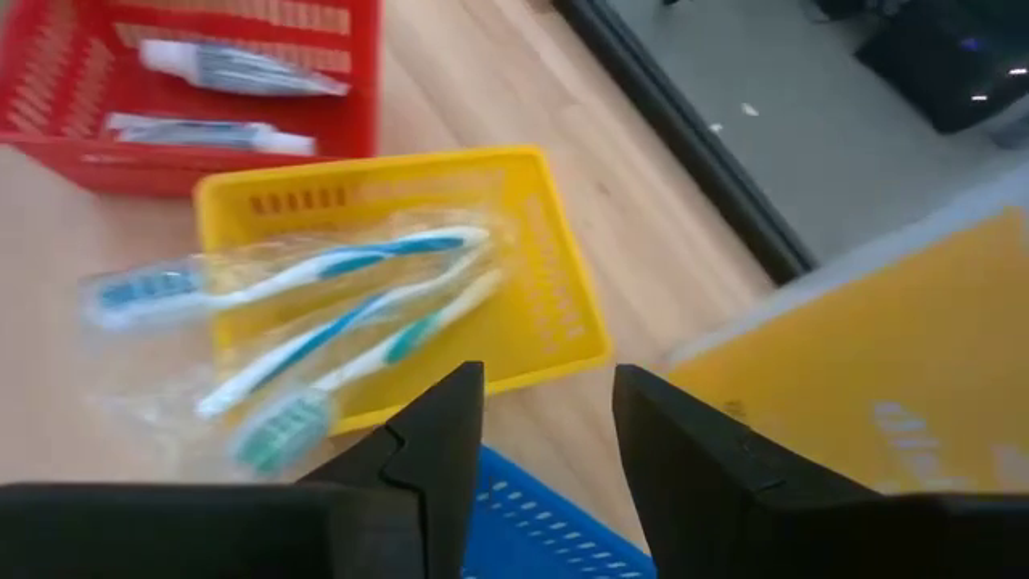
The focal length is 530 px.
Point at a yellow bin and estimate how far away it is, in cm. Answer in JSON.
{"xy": [537, 338], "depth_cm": 27.1}
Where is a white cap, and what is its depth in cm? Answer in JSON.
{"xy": [166, 55], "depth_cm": 26.7}
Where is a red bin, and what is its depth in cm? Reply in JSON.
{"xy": [76, 79], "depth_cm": 24.7}
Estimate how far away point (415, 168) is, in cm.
23.7
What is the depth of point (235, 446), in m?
0.162
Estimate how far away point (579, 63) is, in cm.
36.9
